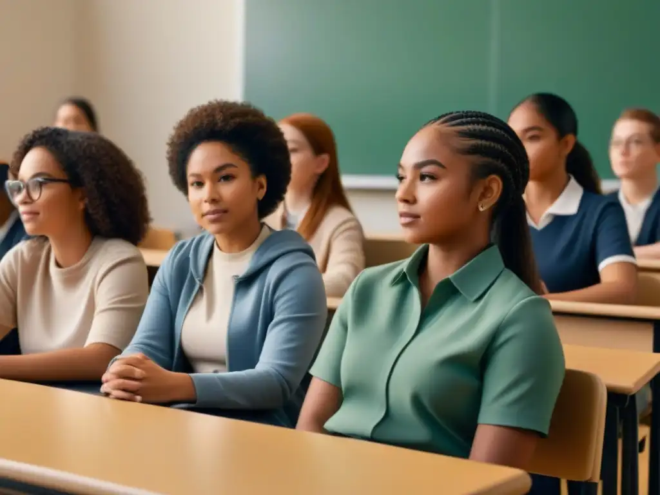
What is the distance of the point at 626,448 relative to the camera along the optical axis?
6.52ft

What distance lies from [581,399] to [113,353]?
1120 millimetres

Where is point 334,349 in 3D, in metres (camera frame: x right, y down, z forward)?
(0.01, 0.17, 1.57)

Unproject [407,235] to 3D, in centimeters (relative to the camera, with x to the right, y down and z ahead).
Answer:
(13, -2, 148)

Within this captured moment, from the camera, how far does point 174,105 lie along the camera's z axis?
6.29 meters

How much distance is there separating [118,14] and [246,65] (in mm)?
1138

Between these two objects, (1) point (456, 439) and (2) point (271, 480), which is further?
(1) point (456, 439)

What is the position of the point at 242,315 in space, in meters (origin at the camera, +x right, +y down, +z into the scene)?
(-0.18, 0.14, 1.89)

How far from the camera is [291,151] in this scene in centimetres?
329

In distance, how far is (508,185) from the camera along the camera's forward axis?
1.51 meters

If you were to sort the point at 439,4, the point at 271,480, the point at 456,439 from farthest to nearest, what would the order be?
1. the point at 439,4
2. the point at 456,439
3. the point at 271,480

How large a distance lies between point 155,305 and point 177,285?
7cm

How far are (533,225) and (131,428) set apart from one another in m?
2.15

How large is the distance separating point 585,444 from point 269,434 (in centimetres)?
52

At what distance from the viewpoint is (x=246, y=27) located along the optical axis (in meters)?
5.92

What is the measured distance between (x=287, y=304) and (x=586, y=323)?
1053mm

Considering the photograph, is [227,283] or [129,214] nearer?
[227,283]

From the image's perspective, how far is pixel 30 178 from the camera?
2248 millimetres

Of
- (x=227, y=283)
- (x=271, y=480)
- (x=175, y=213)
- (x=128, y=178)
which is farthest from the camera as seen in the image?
(x=175, y=213)

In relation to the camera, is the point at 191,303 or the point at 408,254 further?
the point at 408,254

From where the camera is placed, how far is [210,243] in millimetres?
2020

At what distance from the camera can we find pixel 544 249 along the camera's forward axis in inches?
124

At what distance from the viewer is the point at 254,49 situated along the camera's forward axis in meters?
5.90
